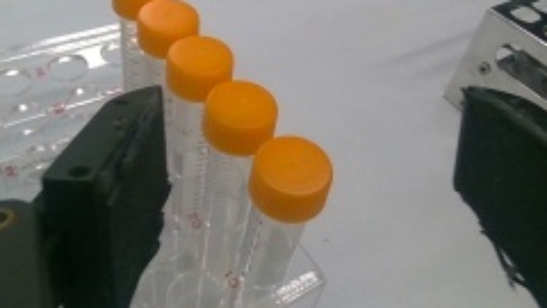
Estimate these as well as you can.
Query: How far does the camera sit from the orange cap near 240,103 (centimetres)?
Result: 13.9
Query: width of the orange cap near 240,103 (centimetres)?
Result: 1.9
